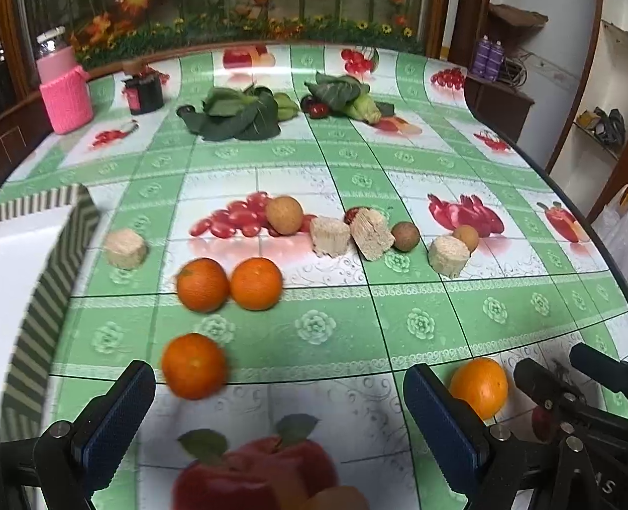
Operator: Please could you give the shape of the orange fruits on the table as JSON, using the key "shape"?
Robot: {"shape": "round"}
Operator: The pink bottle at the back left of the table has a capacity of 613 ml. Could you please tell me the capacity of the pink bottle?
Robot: 613 ml
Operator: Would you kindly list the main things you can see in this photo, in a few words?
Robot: Oranges, round brown items, beige chunks, leafy greens, pink bottle, tray, gripper
Operator: Next: point [315, 434] or the desk at [333, 327], which is closer to the camera? Tell me briefly.
Robot: Point [315, 434] is nearer.
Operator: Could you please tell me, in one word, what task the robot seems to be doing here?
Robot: Sorting
